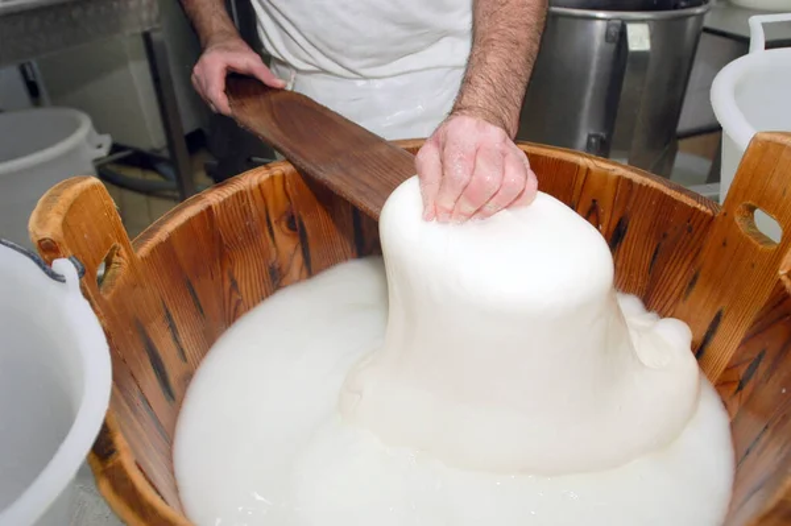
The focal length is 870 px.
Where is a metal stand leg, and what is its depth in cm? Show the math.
Location: (169, 112)
Edges: (152, 30), (187, 197)
Span in pixels = √((187 - 152)² + (197 - 30)²) = 171 px
Physical span ≈ 33.2 cm
Depth = focal length × physical span / span in pixels = 870 × 33.2 / 171 = 168.9 cm
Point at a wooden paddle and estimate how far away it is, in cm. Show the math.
Location: (322, 143)
Edges: (226, 86), (396, 186)
Span in pixels = √((396 - 226)² + (186 - 86)²) = 197 px
Physical span ≈ 24.0 cm
Depth = focal length × physical span / span in pixels = 870 × 24.0 / 197 = 106.0 cm
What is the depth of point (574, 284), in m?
0.802
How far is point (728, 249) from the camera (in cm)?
97.0
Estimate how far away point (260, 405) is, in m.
1.000
